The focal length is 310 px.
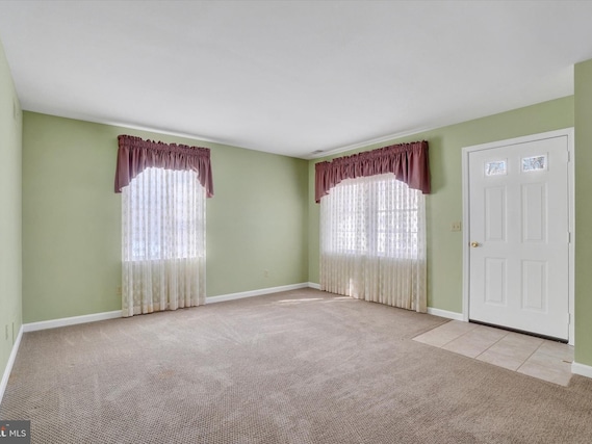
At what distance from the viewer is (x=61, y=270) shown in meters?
3.78

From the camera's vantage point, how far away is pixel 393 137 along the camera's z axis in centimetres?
482

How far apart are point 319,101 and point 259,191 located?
100 inches

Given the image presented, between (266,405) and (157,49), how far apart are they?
2754 millimetres

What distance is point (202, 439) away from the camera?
1799 millimetres

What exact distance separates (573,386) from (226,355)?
2.89 metres

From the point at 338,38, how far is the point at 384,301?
12.7 feet

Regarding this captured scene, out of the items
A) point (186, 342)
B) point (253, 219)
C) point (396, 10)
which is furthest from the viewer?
point (253, 219)

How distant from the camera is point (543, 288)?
11.4 ft

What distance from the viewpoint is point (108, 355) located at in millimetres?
2965

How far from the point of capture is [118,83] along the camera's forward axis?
293cm

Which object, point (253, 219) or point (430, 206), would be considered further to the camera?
point (253, 219)

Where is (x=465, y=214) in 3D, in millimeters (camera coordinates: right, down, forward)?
(2215, -96, 4082)

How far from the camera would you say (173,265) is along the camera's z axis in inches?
179

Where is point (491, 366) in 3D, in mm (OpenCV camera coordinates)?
(1746, 1292, 2793)

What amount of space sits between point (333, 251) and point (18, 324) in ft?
14.7

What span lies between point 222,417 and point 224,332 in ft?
5.44

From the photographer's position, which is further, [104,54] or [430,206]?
[430,206]

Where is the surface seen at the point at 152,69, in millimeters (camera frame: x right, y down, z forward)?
(-1242, -1322, 2657)

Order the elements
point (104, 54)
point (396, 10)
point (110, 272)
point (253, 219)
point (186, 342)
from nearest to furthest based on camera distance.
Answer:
point (396, 10), point (104, 54), point (186, 342), point (110, 272), point (253, 219)

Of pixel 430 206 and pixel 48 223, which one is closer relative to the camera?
pixel 48 223

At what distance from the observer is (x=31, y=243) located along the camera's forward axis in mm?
3599

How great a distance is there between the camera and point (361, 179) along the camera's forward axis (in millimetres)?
5276
